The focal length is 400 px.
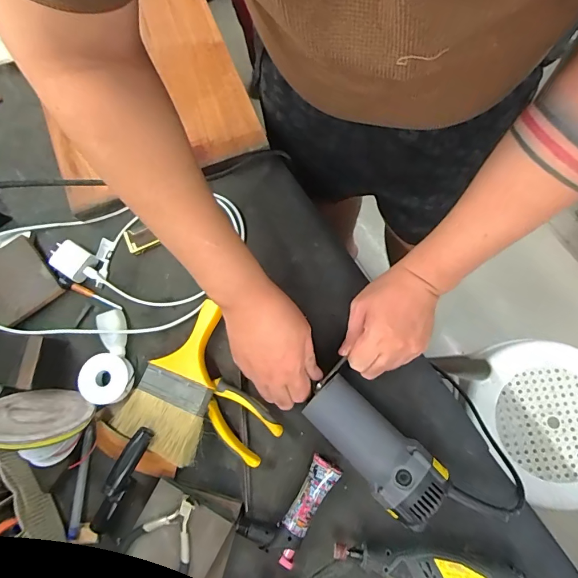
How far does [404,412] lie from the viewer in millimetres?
478

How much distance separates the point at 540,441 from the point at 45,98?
3.042 ft

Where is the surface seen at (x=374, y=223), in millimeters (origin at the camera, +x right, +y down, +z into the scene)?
(291, -224, 1348)

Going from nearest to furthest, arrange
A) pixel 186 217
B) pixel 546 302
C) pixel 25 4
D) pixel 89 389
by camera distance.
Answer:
1. pixel 25 4
2. pixel 186 217
3. pixel 89 389
4. pixel 546 302

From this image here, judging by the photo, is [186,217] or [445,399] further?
[445,399]

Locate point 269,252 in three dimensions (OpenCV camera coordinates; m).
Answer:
(-0.028, -0.052, 0.554)

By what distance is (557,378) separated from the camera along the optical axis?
0.784 metres

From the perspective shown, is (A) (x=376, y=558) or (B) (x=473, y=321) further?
(B) (x=473, y=321)

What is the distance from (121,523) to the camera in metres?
0.478

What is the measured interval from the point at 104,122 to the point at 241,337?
0.238 m

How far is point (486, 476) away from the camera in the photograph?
1.515 ft

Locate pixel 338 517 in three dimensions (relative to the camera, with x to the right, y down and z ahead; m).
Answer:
(0.058, 0.269, 0.466)

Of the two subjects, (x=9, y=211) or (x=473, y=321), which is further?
(x=473, y=321)

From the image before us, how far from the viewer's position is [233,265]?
1.292 feet

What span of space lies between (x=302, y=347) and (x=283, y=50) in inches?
11.74

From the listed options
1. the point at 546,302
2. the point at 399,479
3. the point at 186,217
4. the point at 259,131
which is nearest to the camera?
the point at 186,217

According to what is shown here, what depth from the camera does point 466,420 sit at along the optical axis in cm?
49.3

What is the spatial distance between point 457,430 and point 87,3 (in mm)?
536

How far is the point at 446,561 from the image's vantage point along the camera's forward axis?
0.428 m

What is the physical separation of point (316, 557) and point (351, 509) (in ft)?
0.223

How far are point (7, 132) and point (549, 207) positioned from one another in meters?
0.740

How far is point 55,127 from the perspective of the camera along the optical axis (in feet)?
1.865

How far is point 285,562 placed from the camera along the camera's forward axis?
1.434 feet
